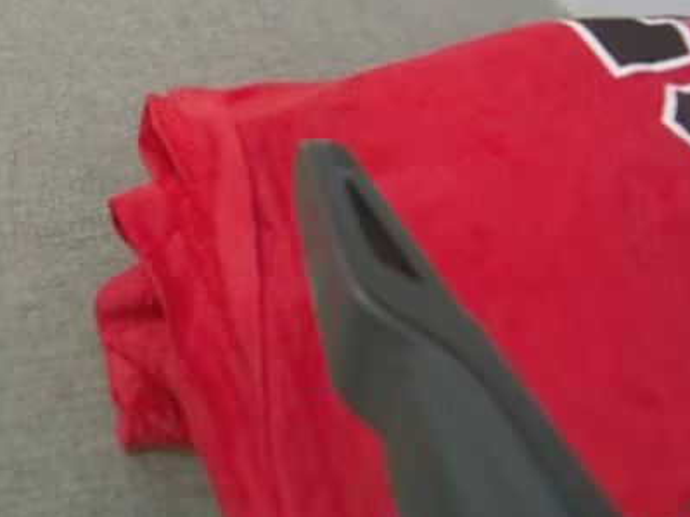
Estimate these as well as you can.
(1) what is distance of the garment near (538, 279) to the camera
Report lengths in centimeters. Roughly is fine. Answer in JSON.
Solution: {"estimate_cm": 20}
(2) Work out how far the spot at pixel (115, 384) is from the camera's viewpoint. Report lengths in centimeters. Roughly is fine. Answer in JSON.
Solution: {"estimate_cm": 19}
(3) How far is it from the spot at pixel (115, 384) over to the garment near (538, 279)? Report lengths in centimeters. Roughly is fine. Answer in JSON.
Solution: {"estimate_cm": 9}
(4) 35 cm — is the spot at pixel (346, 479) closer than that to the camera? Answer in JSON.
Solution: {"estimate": true}
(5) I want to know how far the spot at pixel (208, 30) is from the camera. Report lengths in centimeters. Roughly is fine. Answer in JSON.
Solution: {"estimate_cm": 31}
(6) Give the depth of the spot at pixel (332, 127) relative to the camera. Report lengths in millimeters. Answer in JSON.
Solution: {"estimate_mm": 210}
